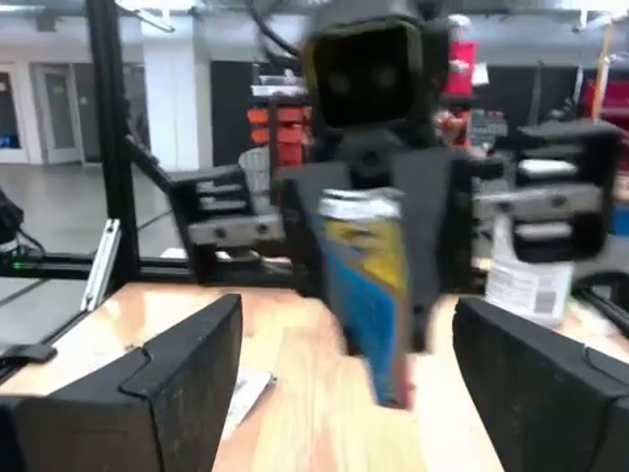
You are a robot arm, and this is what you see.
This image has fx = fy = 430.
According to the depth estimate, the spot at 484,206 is one hundred seventy-four millimetres from the camera.
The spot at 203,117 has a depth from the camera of four thousand nine hundred thirty-three millimetres.
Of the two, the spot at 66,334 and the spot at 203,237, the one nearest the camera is the spot at 203,237.
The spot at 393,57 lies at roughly one hundred sixty-eight millimetres from the camera.
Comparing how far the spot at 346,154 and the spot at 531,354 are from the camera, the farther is the spot at 346,154.
